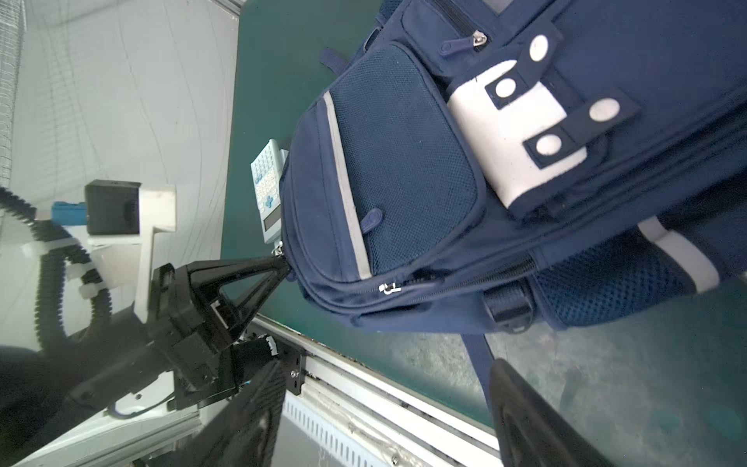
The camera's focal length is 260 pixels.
- If an object sitting exactly at the photo's centre swapped places with the bag located at column 514, row 172, which way would the bag located at column 514, row 172 move, left or right?
- left
- Nudging the calculator sideways with fingers on its right side in the camera's view: toward the gripper or away from the gripper?
- away from the gripper
